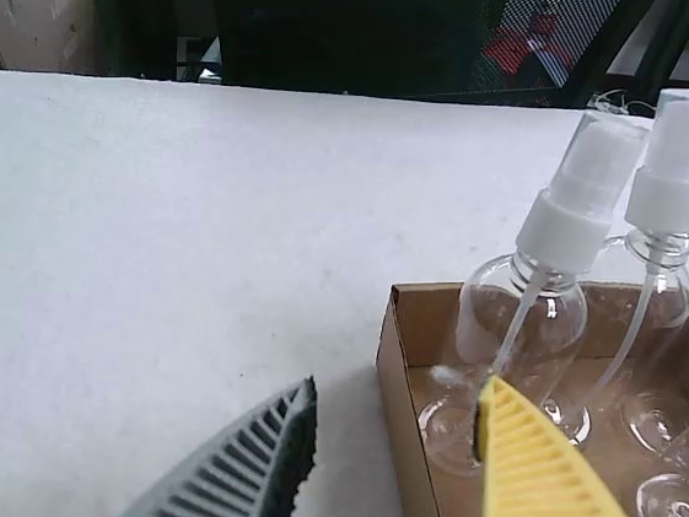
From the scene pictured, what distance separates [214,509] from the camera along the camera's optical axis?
9.0cm

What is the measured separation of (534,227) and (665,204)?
0.143ft

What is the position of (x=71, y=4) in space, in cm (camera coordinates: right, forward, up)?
(-53.8, 112.3, 50.1)

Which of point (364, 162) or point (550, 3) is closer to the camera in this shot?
point (364, 162)

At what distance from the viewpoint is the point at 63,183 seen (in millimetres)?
350

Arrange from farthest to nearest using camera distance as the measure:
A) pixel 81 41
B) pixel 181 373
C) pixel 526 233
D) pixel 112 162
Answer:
pixel 81 41
pixel 112 162
pixel 181 373
pixel 526 233

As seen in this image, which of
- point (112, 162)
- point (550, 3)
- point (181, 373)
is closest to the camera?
point (181, 373)

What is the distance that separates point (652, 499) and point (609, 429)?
0.032m

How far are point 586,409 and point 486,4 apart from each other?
463mm

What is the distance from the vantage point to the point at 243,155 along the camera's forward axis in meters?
0.389

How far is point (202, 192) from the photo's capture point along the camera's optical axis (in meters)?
0.356

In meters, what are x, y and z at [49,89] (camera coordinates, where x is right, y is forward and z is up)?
(-0.222, 0.429, 0.128)

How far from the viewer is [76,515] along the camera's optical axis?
213 millimetres

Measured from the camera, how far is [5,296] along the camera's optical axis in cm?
28.4

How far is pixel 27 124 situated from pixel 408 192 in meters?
0.266

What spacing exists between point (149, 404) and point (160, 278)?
0.077m

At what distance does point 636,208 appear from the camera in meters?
0.171

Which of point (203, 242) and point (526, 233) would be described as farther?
point (203, 242)

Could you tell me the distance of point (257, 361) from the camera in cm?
26.9

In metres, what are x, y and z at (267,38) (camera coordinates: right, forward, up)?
(-0.083, 0.608, 0.237)

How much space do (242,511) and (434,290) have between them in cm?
15.9

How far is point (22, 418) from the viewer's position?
240 millimetres

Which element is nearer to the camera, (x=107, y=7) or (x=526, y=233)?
(x=526, y=233)
